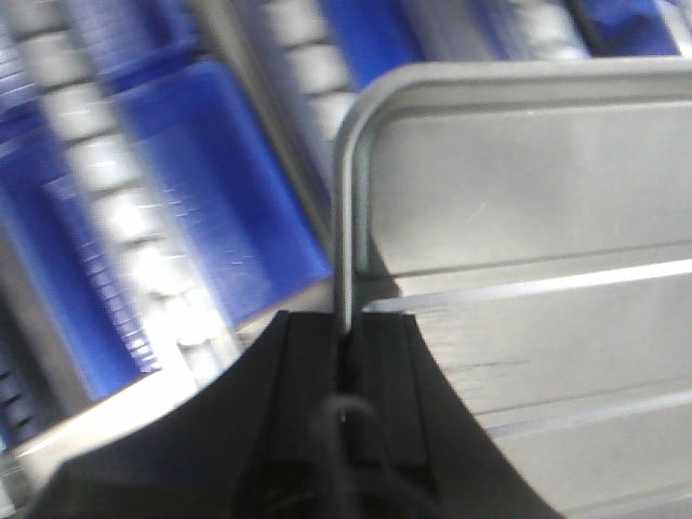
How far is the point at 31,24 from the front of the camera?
342mm

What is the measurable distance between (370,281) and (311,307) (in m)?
0.18

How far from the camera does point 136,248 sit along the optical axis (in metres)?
0.33

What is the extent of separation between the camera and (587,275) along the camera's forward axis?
0.15m

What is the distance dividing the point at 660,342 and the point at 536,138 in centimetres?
8.5

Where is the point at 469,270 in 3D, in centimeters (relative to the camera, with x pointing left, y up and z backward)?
(-3.7, -1.0, -14.6)

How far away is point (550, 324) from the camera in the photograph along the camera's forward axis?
0.522 ft

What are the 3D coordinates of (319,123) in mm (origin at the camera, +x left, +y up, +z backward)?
(9, 73, -349)

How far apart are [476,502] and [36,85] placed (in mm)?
362

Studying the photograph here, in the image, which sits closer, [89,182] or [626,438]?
[626,438]

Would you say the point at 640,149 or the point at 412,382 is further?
the point at 640,149

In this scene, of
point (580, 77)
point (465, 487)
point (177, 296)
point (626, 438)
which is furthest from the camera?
point (177, 296)

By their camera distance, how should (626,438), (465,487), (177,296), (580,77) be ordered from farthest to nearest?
(177,296) → (626,438) → (580,77) → (465,487)

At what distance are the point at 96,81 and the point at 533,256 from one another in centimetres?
30.1

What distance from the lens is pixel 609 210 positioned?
0.15 metres

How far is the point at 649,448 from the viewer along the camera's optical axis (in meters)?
0.18

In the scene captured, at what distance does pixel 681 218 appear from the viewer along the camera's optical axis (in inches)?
6.08

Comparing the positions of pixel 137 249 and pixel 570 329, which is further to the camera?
pixel 137 249

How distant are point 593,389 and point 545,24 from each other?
275 mm

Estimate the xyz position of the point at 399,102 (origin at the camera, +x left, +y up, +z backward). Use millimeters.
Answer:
(-14, 29, -116)

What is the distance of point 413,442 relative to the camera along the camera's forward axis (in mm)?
77

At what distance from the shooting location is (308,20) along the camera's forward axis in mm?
359

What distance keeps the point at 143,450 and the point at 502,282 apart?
11.1 centimetres
